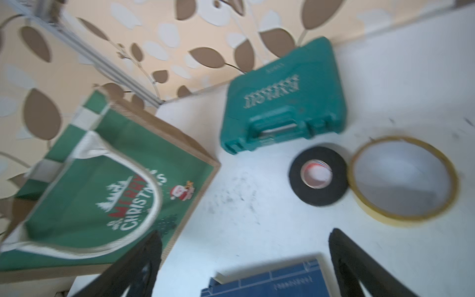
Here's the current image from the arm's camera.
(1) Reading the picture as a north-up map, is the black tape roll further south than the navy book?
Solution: No.
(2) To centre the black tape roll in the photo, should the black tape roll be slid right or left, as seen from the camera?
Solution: Left.
